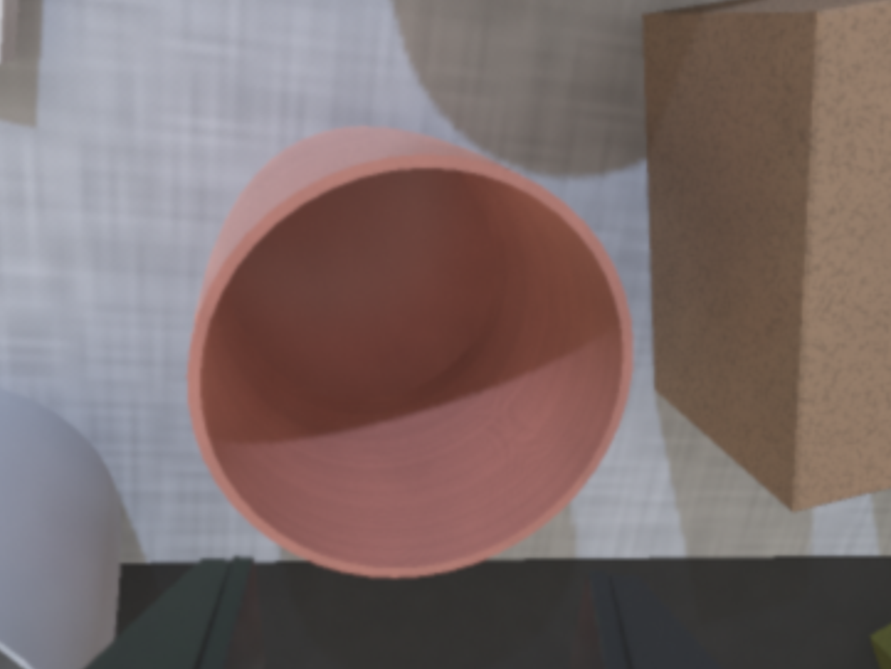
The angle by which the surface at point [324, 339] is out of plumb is 90 degrees.
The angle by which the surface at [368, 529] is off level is 89 degrees.
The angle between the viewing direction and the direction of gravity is 23 degrees.
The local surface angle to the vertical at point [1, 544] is 1 degree.
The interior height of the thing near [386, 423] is 7.5 cm.
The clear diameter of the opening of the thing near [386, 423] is 7.6 cm.
